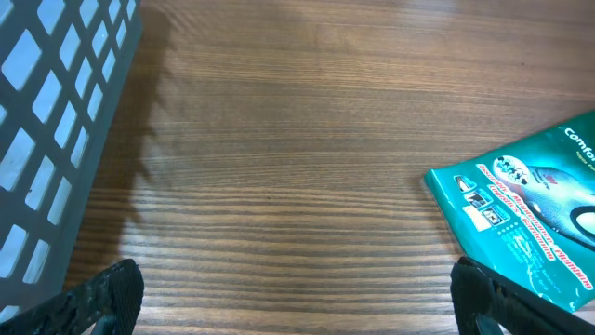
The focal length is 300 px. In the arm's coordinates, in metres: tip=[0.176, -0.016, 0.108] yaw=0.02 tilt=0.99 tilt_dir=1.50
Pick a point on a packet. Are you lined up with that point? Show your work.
Packet: pixel (515, 195)
Spot straight below the gripper: (273, 310)
Error right in the image ≈ 0.200 m
Error up in the image ≈ 0.089 m
Image right, in the arm's axes = (cos(yaw), sin(yaw)) = (cos(0.02), sin(0.02)) = (1.000, 0.020)
Image up, in the arm's axes = (-sin(yaw), cos(yaw)) = (-0.020, 1.000)
Move = error right * image right + error up * image up = 0.200 * (1.000, 0.020) + 0.089 * (-0.020, 1.000) = (0.198, 0.093) m
Goal = tip + move = (0.176, -0.016) + (0.198, 0.093) = (0.374, 0.077) m
Length of the move = sqrt(0.198^2 + 0.093^2) = 0.219 m
Lined up (within 0.02 m)? 0.219 >= 0.02, so no
